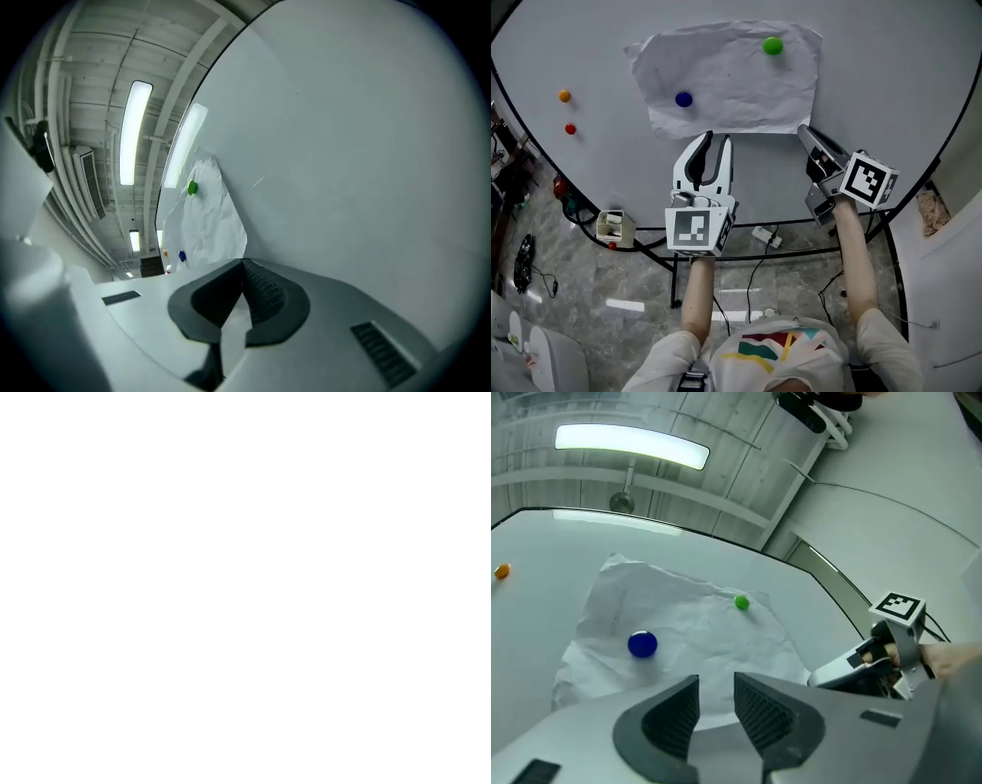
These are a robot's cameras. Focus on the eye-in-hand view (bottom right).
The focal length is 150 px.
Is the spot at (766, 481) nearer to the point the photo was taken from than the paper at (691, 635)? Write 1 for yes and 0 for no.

0

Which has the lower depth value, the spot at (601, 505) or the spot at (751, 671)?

the spot at (751, 671)

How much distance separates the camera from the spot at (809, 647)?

26.4 cm

